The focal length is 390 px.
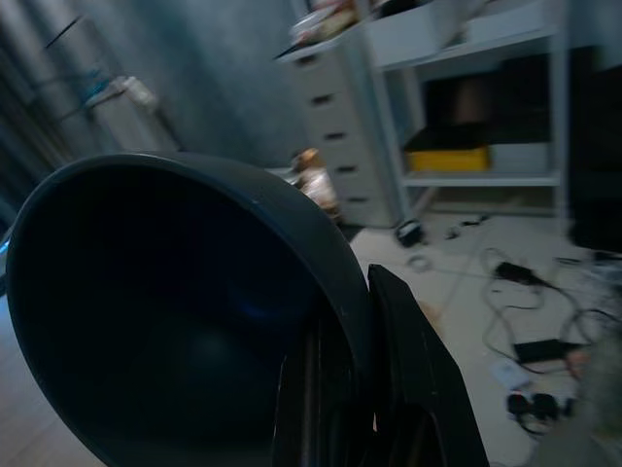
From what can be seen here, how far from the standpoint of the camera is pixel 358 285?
79 millimetres

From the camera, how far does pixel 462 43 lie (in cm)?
104.2

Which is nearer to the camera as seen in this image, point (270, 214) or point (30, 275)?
point (270, 214)

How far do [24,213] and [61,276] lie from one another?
2.4cm

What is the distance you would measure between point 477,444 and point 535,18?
1.126 m

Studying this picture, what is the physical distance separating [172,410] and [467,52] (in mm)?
1143

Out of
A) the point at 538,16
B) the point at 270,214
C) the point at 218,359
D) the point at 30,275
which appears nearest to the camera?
the point at 270,214

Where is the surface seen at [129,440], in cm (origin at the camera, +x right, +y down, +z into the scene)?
(-5.3, 6.2, 11.6)

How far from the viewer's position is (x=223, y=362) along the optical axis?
139 mm

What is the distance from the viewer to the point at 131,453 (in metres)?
0.113

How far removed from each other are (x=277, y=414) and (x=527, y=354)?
1.007 m

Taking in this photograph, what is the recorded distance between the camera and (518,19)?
0.944 m

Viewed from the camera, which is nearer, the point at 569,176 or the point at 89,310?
the point at 89,310

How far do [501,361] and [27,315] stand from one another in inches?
39.66

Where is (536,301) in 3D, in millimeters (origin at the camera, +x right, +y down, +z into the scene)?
(573, 185, 1000)

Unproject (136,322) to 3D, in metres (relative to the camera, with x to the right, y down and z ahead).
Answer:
(-0.057, 0.031, 0.130)

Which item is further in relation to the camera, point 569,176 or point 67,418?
point 569,176

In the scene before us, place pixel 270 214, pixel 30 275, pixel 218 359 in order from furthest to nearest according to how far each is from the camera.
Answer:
pixel 218 359 → pixel 30 275 → pixel 270 214

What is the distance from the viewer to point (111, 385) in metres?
0.120

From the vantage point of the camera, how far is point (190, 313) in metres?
0.140

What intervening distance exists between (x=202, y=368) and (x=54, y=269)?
5.9 centimetres

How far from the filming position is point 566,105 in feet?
3.214

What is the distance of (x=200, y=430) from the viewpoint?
0.415 ft
